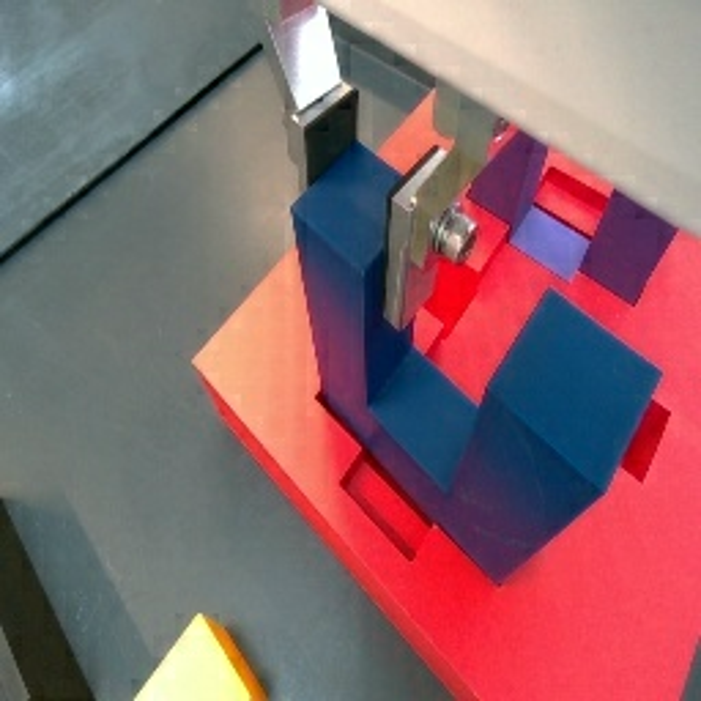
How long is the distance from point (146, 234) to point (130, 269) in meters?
0.029

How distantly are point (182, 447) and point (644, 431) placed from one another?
25.9cm

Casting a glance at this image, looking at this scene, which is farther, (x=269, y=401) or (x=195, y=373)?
(x=195, y=373)

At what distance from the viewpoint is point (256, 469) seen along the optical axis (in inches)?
10.20

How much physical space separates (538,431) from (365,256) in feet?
0.195

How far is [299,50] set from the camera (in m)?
0.127

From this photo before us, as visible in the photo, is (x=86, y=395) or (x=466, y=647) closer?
(x=466, y=647)

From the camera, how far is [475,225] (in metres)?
0.117

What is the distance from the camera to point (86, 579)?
0.240 meters

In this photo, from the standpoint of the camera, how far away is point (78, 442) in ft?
0.902

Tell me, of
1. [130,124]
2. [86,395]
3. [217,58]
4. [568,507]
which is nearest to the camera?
[568,507]

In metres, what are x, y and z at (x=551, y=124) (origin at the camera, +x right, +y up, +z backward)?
(0.033, 0.027, -0.067)

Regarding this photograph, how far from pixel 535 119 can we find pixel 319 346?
127mm

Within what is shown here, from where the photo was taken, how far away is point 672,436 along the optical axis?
0.630 ft

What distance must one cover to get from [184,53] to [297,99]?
0.351 meters

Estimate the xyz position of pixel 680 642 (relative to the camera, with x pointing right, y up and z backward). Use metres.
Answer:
(0.127, -0.082, -0.160)

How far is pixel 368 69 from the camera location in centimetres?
41.8

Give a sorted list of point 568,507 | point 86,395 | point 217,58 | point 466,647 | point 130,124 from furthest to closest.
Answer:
point 217,58
point 130,124
point 86,395
point 466,647
point 568,507

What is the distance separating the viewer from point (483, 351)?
22.8cm

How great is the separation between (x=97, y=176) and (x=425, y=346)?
0.324m

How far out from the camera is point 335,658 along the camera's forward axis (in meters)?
0.215

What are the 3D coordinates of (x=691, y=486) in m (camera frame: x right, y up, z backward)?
(0.150, -0.044, -0.182)

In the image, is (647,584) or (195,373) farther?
(195,373)
